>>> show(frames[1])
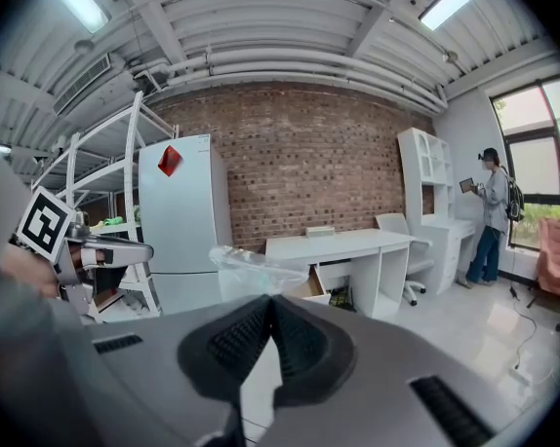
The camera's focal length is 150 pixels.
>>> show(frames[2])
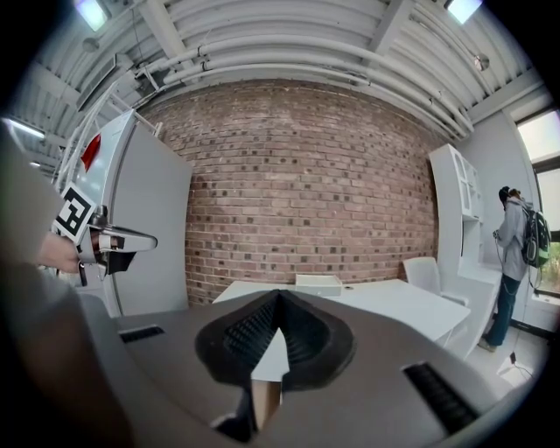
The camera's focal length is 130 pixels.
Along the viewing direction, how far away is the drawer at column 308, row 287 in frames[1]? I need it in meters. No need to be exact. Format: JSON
{"result_m": 1.0}
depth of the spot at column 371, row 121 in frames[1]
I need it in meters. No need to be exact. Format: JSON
{"result_m": 1.5}
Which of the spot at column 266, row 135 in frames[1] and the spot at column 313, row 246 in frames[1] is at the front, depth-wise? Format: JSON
{"result": "spot at column 313, row 246 in frames[1]"}
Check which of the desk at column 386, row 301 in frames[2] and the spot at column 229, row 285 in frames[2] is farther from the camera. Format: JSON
{"result": "spot at column 229, row 285 in frames[2]"}
